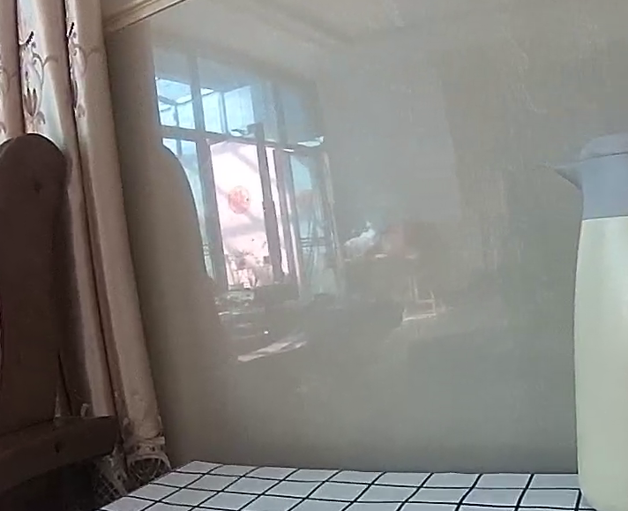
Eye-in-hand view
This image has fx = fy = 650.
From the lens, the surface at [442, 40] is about 0.593 metres away.
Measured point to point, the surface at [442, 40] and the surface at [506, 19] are 0.064 metres apart.
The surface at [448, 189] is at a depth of 0.595 metres.
